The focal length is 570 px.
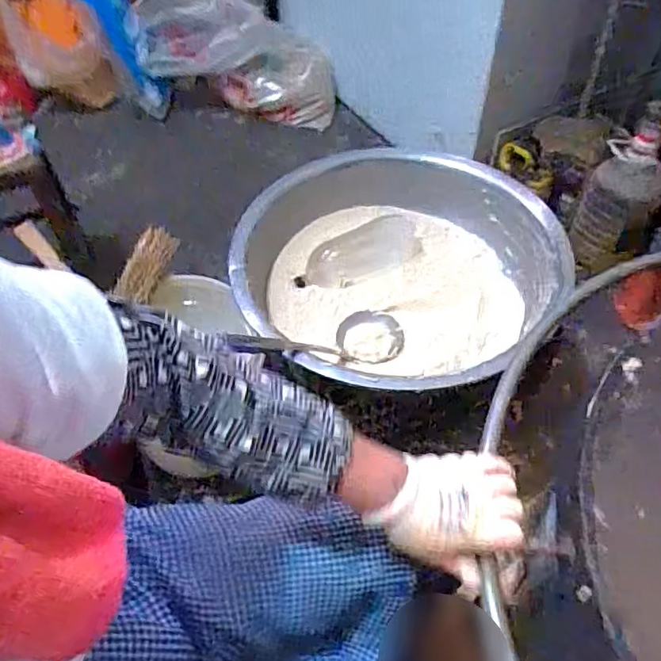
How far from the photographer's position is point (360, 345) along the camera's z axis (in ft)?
3.048

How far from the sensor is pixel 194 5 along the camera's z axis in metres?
2.068

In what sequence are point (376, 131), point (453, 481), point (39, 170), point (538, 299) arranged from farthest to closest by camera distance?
point (376, 131) > point (39, 170) > point (538, 299) > point (453, 481)

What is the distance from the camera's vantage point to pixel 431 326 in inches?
37.45

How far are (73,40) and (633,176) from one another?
1.803 meters

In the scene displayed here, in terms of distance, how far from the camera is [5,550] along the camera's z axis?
0.692 ft

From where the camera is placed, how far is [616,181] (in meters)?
1.262

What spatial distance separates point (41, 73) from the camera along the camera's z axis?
196.1 centimetres

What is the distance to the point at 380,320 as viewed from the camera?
96.0cm

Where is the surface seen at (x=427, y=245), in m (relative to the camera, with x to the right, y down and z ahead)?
(0.180, -0.158, 1.056)

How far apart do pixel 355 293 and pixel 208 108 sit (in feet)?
4.105

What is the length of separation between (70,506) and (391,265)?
843 millimetres

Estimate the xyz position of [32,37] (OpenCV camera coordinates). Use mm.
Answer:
(-1020, -1004, 1953)

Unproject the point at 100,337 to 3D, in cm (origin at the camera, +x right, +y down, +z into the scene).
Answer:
(-13.8, 0.4, 34.1)

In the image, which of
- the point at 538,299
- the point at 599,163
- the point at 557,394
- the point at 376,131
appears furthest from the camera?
the point at 376,131

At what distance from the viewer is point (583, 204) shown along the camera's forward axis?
4.358ft

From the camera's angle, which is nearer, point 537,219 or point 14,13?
point 537,219

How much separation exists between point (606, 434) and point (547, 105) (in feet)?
3.556

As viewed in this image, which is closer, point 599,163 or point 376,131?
point 599,163

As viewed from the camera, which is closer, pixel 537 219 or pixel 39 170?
pixel 537 219

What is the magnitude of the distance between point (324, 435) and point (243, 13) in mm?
1947

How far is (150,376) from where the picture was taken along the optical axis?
381mm

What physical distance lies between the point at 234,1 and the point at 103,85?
0.544 m
